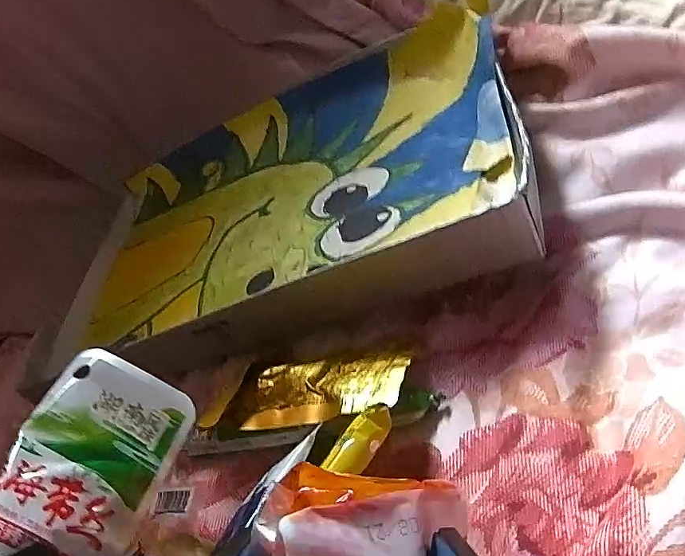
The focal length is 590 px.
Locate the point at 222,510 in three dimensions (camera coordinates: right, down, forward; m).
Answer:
(-0.058, 0.110, 0.266)

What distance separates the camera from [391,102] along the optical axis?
434mm

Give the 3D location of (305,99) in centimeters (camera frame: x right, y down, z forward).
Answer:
(-3.0, -14.8, 47.6)

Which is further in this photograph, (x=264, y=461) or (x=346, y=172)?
(x=346, y=172)

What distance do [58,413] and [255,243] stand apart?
0.688ft

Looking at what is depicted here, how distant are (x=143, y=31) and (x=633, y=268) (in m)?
0.51

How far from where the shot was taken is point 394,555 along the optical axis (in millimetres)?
114

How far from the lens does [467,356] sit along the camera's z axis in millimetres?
266

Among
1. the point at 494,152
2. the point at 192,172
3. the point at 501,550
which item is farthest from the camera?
the point at 192,172

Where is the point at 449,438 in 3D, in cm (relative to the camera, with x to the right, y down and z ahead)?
(4.5, 6.6, 23.9)

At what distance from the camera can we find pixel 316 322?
299mm

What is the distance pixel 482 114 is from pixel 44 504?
299 mm

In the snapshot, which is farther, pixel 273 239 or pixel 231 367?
pixel 273 239

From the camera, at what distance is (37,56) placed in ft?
1.70

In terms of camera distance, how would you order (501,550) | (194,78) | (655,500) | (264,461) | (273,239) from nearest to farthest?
(655,500), (501,550), (264,461), (273,239), (194,78)

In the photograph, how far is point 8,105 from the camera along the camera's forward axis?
1.652 feet

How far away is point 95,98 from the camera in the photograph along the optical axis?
1.852 ft

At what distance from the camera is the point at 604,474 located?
0.20 m

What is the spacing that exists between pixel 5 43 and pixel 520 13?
47.0 centimetres

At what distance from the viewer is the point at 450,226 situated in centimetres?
24.6

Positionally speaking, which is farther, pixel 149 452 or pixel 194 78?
pixel 194 78

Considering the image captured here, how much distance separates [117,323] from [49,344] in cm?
5.7

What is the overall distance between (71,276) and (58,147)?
0.14 m
